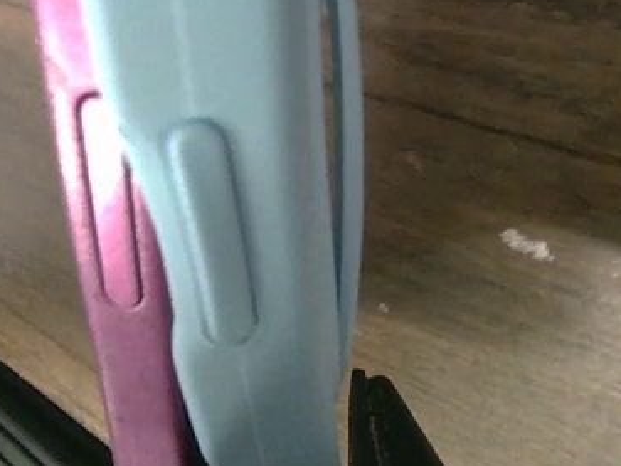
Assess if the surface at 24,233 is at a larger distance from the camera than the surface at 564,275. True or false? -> true
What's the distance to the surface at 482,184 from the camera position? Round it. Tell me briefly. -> The camera is 5 inches from the surface at 482,184.
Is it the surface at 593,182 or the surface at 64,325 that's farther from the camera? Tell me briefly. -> The surface at 64,325, I'd say.
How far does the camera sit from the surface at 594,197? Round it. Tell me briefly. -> 4 inches, roughly.
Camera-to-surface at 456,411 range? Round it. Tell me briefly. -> About 6 inches from the camera.
